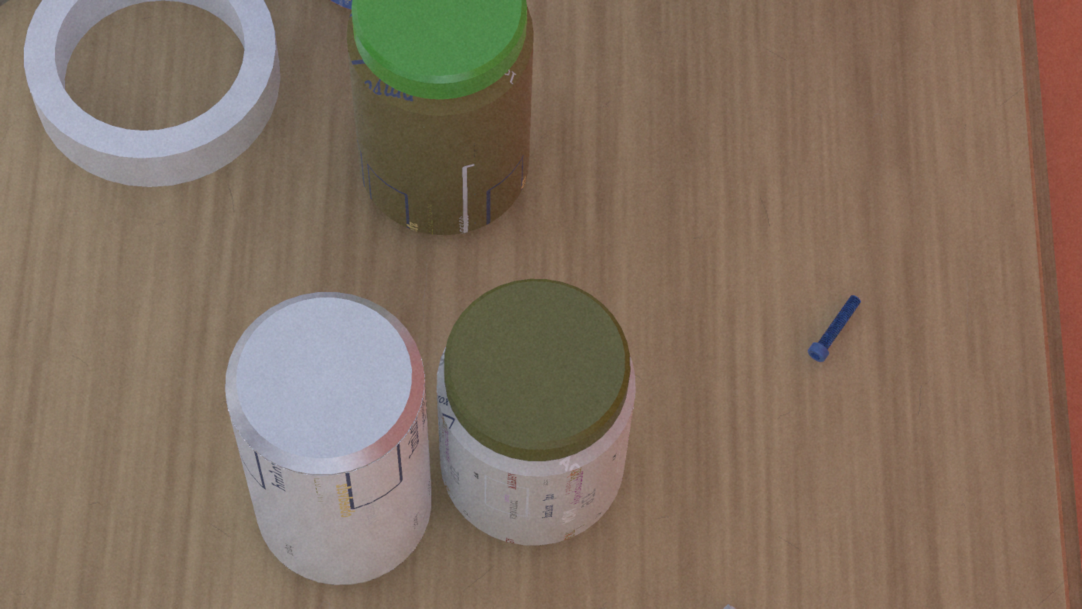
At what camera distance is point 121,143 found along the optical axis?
0.92 meters

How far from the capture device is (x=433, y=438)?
2.921 ft

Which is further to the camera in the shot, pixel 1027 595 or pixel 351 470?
pixel 1027 595

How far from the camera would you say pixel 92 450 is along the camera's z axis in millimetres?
885

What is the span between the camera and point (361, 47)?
0.83 meters

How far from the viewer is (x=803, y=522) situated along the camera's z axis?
87.9cm

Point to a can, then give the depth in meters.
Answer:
(332,435), 0.759 meters

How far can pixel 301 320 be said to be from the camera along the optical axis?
77.6 centimetres

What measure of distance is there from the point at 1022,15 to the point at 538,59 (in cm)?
117.1

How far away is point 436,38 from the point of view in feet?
2.71

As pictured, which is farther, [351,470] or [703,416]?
[703,416]

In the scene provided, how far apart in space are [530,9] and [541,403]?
0.788 feet

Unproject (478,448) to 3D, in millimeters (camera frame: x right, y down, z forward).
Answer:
(-22, 50, 803)

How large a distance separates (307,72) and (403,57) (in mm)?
145

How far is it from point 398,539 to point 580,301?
0.11 metres

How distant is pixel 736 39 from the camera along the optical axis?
970 mm

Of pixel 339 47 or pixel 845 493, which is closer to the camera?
pixel 845 493

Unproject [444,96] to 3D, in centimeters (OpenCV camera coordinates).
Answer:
(-3.4, -7.4, 82.8)
